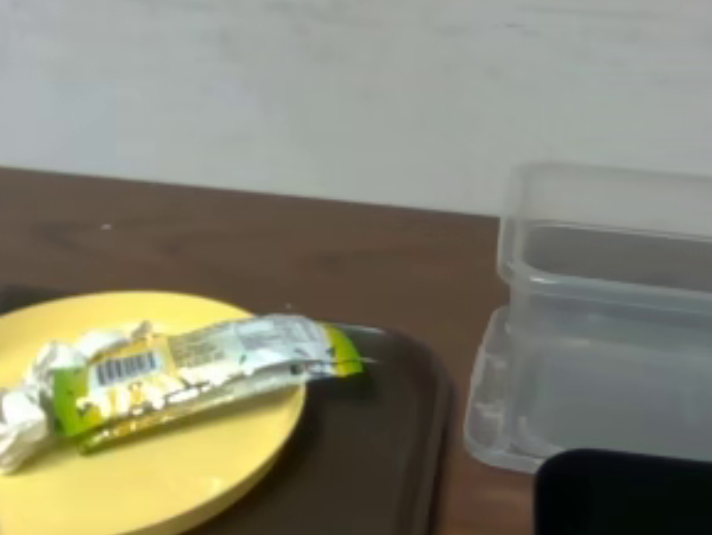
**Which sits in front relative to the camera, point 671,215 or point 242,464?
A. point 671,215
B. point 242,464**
B

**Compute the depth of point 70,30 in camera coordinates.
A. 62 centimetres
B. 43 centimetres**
A

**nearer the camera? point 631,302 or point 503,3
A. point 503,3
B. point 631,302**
B

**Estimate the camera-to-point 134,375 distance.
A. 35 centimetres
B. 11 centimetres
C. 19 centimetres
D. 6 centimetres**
A

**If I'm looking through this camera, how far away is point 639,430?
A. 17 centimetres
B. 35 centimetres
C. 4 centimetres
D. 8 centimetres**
B

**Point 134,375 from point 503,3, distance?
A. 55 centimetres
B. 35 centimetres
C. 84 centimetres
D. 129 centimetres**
B

